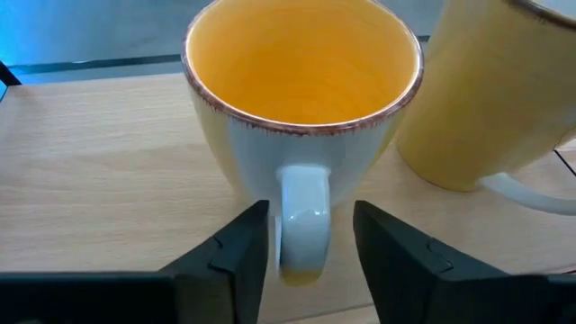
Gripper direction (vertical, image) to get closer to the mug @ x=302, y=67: up.
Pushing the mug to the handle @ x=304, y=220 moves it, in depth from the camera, closer
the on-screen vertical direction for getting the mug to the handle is down
